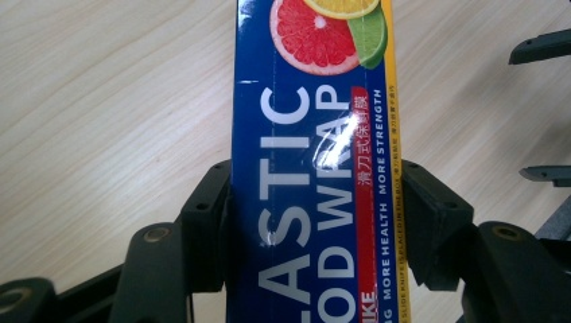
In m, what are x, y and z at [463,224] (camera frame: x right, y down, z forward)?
(0.043, 0.015, 0.070)

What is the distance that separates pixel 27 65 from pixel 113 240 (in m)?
0.137

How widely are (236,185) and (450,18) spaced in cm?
28.6

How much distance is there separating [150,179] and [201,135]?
0.051 m

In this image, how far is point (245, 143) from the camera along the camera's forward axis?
0.089 metres

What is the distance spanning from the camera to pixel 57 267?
0.683 ft

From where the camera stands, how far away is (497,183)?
284 mm

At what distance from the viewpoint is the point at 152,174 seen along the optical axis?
8.69 inches

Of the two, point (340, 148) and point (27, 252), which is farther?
point (27, 252)

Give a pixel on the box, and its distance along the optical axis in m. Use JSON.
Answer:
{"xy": [313, 101], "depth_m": 0.092}

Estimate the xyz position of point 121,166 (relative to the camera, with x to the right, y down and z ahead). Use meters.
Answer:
(-0.122, 0.003, 0.216)

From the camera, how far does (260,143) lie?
0.089 metres

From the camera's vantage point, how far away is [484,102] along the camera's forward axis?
27.9cm

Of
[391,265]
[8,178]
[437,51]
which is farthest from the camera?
[437,51]

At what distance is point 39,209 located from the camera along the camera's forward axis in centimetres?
20.5

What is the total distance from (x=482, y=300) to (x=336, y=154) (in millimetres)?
50

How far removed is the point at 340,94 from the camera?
0.093 metres

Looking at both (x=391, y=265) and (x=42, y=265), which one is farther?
(x=42, y=265)
